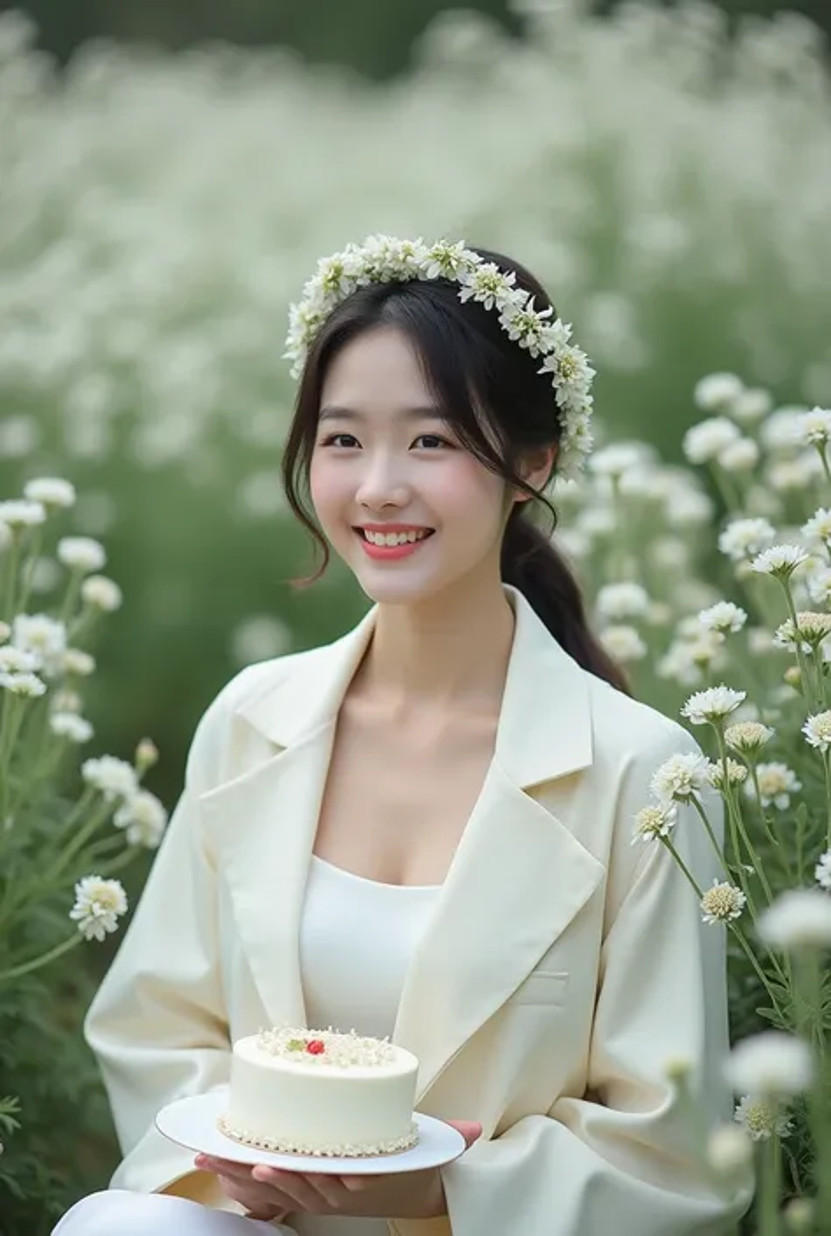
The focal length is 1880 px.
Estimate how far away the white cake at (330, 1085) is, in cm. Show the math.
Endpoints: (228, 1088), (414, 1097)
Actual span ≈ 20.1 cm
Span in pixels = √((414 - 228)² + (1097 - 1088)²) = 186 px
Depth = focal length × actual span / span in pixels = 1880 × 20.1 / 186 = 203.2 cm
